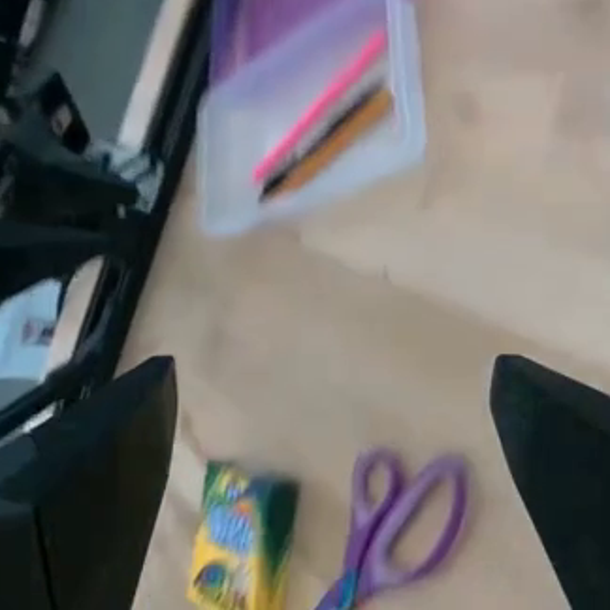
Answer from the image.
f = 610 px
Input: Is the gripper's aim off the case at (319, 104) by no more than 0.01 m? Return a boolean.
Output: false
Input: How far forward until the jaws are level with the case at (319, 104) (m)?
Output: roughly 0.396 m
